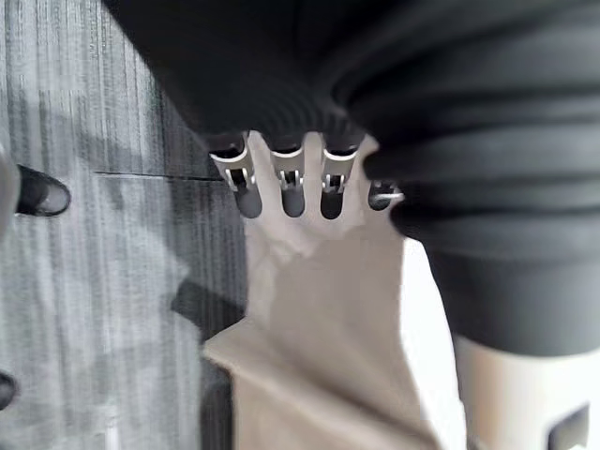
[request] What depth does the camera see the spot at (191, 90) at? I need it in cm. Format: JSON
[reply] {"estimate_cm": 7.1}
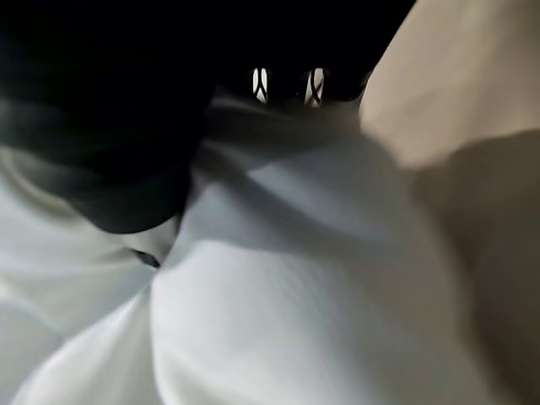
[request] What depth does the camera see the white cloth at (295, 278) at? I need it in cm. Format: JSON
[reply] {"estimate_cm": 8.9}
